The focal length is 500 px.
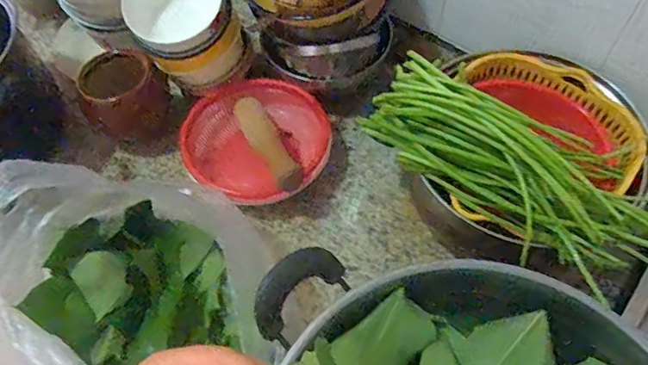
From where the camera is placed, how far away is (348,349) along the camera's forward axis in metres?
0.434

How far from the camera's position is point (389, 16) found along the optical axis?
620 mm

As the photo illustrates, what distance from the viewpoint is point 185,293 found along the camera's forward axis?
0.545 metres

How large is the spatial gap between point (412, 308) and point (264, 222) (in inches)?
8.47

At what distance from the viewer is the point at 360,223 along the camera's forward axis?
1.969ft

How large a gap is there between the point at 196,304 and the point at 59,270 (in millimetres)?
142

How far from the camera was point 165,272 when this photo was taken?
54.4cm

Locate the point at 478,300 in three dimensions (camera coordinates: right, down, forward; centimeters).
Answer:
(13.9, 10.7, 45.0)

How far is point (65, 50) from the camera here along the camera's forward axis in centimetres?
79.4

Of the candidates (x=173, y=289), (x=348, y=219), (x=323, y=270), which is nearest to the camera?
(x=323, y=270)

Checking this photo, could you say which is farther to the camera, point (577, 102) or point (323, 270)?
point (577, 102)

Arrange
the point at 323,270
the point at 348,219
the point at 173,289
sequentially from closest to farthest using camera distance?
the point at 323,270, the point at 173,289, the point at 348,219

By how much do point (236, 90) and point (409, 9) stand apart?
242 millimetres

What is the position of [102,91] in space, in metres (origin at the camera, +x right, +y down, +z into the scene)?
(-0.280, -0.115, 0.631)

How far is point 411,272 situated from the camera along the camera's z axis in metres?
0.450

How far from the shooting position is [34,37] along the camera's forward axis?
82.9 cm

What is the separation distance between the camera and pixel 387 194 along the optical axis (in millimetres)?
622

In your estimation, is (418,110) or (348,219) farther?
(348,219)

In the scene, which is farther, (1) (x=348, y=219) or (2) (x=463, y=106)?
(1) (x=348, y=219)

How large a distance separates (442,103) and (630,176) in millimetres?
199

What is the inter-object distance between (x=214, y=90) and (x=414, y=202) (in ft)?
0.957

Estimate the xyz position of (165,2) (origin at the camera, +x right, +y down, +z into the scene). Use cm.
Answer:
(-19.9, -22.6, 62.6)

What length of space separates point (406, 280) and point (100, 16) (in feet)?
1.757
